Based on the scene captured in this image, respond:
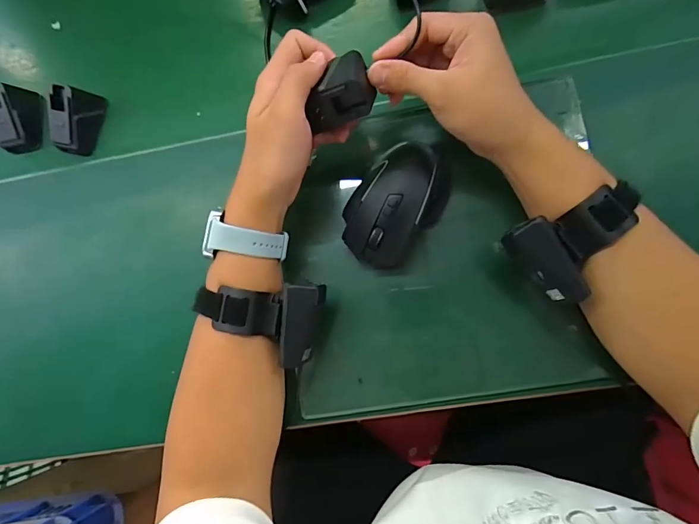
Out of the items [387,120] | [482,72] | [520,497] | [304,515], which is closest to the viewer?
[482,72]

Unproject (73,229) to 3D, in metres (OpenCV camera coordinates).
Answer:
(-0.287, -0.034, 0.412)

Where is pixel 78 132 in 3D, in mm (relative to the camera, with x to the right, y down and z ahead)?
(-286, -137, 417)

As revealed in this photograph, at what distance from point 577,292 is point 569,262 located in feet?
0.074

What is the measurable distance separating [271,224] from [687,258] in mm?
307

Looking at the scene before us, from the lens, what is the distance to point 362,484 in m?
0.608

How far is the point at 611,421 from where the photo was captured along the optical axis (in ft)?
1.386

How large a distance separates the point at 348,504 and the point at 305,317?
1.414 feet

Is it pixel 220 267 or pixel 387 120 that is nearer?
pixel 220 267

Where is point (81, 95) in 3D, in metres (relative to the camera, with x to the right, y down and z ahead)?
(-0.280, -0.173, 0.413)

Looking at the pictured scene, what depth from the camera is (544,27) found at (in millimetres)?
428

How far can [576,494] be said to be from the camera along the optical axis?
313 millimetres

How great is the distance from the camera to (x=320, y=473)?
0.618 m

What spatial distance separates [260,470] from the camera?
0.325m

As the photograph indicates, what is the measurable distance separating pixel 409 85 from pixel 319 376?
277mm

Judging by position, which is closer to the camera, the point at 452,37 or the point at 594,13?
the point at 452,37

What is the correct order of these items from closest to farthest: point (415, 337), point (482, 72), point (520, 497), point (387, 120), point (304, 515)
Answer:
point (482, 72) → point (520, 497) → point (387, 120) → point (304, 515) → point (415, 337)

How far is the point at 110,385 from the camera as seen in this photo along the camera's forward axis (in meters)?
0.425

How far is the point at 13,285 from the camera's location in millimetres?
422

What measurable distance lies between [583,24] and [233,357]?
1.618 ft

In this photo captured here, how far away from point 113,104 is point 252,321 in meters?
0.321

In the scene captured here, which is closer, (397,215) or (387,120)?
(397,215)

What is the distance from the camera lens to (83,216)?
16.16 inches
